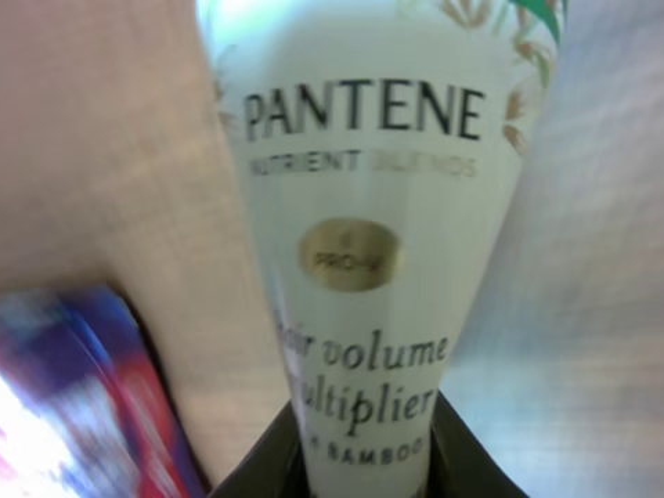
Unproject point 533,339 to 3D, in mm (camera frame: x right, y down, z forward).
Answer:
(71, 32, 153)

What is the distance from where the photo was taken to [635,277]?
0.138 metres

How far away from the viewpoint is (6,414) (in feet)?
0.451

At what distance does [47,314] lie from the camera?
152 mm

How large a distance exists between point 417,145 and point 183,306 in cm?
15.2

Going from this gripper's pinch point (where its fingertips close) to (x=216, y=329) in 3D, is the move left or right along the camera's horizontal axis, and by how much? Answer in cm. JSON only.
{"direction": "left", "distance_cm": 5.3}

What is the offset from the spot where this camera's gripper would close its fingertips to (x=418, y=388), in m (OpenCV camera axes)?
(0.004, -0.016, -0.036)

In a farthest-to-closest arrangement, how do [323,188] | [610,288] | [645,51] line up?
[610,288], [645,51], [323,188]

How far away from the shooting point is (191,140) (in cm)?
16.0

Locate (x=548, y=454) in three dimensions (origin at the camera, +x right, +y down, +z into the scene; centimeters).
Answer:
(8.3, 7.9, 16.5)

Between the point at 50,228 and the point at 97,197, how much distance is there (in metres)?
0.027

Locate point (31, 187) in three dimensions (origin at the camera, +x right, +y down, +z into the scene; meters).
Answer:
(-0.115, -0.024, 0.181)

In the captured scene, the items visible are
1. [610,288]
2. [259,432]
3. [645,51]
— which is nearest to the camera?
[645,51]

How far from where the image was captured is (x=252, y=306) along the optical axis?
6.89 inches

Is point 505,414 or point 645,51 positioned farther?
point 505,414

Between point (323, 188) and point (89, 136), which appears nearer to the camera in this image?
point (323, 188)

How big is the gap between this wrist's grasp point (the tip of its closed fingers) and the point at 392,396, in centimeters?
4.1

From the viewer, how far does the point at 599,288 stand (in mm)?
142

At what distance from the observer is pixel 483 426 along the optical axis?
16.8cm

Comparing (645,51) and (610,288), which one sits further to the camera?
(610,288)

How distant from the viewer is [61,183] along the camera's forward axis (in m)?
0.177

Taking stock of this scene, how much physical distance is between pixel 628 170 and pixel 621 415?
0.292ft

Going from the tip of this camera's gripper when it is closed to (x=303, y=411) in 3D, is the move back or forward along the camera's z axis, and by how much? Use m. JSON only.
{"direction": "back", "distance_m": 0.033}

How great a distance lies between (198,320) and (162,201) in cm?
4.8

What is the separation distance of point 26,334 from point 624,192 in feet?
0.620

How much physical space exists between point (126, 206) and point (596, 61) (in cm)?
16.6

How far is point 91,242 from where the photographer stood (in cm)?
18.3
